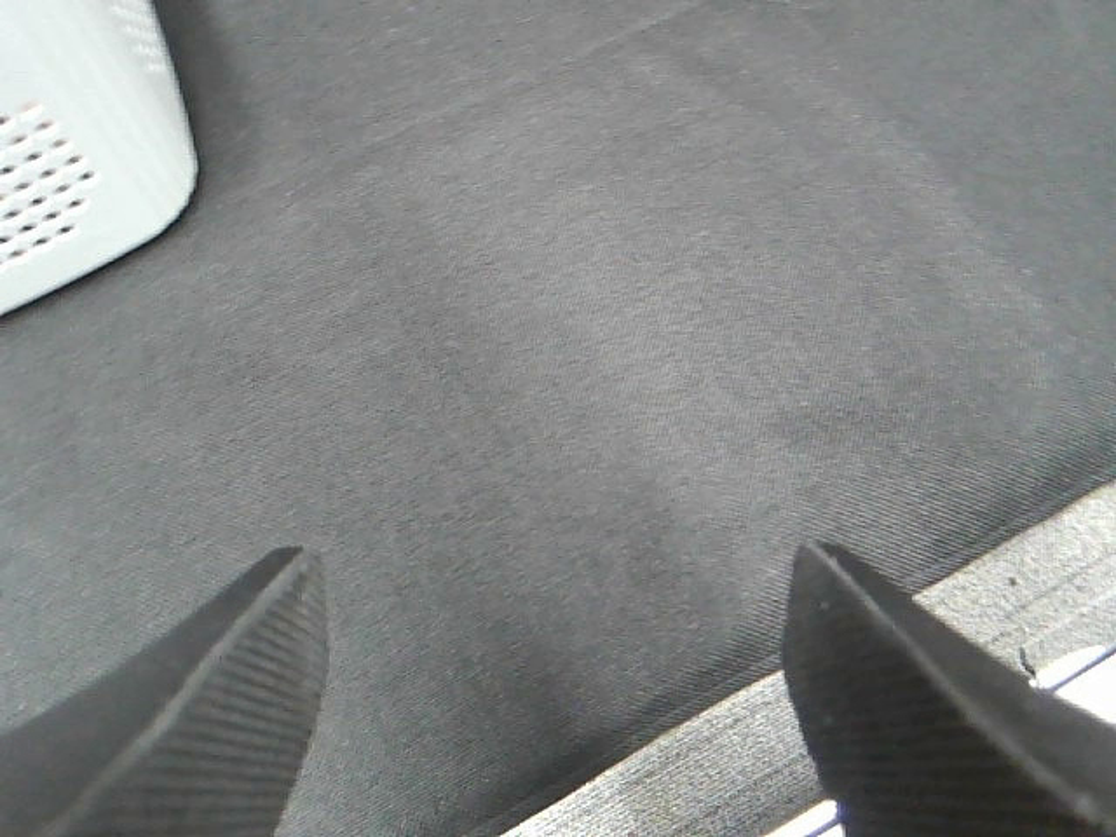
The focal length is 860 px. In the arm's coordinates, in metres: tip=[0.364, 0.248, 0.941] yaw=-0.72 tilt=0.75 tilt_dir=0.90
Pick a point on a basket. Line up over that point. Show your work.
Basket: pixel (79, 157)
Spot straight below the gripper: (565, 683)
Error right in the picture ≈ -0.189 m
Error up in the picture ≈ 0.191 m
Picture right, in the arm's axes = (cos(yaw), sin(yaw)) = (cos(-0.72), sin(-0.72)) = (0.752, -0.659)
Picture up, in the arm's axes = (-sin(yaw), cos(yaw)) = (0.659, 0.752)
Move = error right × picture right + error up × picture up = -0.189 × (0.752, -0.659) + 0.191 × (0.659, 0.752) = (-0.016, 0.268) m
Goal = tip + move = (0.364, 0.248) + (-0.016, 0.268) = (0.348, 0.516) m
Length of the move = √((-0.016)² + 0.268²) = 0.268 m
Lined up already (within 0.02 m)? 0.268 ≥ 0.02, so no
